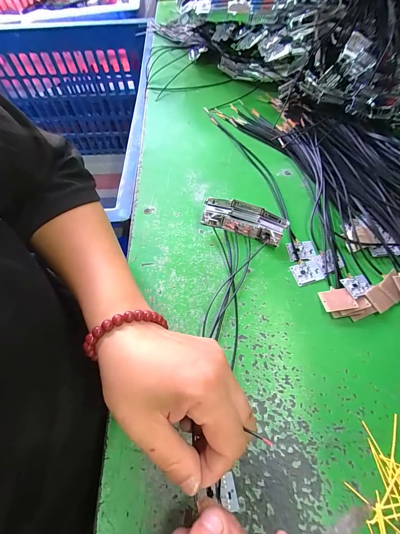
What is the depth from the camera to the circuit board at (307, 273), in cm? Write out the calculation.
Edge pixels: (293, 277), (320, 268)
Real span across the view ~ 3.2 cm
Span in pixels = sqrt((320 - 293)**2 + (277 - 268)**2) = 28 px
Focal length ~ 260 px
Distance = focal length * real span / span in pixels = 260 * 3.2 / 28 = 29.7 cm
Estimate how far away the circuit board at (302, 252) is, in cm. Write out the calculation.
Edge pixels: (288, 254), (314, 247)
Real span across the view ~ 3.3 cm
Span in pixels = sqrt((314 - 288)**2 + (254 - 247)**2) = 27 px
Distance = focal length * real span / span in pixels = 260 * 3.3 / 27 = 31.8 cm
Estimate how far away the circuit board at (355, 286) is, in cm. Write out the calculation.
Edge pixels: (347, 277), (362, 296)
Real span across the view ~ 2.6 cm
Span in pixels = sqrt((362 - 347)**2 + (296 - 277)**2) = 24 px
Distance = focal length * real span / span in pixels = 260 * 2.6 / 24 = 28.2 cm
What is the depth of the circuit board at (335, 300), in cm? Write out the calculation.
Edge pixels: (322, 304), (355, 299)
Real span across the view ~ 3.6 cm
Span in pixels = sqrt((355 - 322)**2 + (304 - 299)**2) = 33 px
Distance = focal length * real span / span in pixels = 260 * 3.6 / 33 = 28.4 cm
